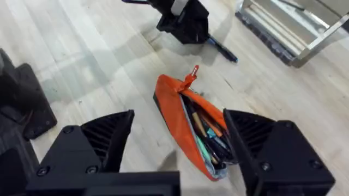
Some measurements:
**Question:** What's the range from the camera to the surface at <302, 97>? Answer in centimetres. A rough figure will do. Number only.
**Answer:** 44

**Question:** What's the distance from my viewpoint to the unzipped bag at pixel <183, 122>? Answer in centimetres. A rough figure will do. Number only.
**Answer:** 37

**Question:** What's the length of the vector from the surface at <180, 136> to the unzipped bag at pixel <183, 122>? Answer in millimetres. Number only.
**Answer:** 31

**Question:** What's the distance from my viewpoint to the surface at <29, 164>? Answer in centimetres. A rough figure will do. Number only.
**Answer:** 44

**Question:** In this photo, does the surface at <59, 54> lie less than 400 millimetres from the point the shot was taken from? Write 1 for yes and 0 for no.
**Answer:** 0

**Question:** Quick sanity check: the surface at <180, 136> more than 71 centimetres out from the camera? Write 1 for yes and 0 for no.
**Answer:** 0

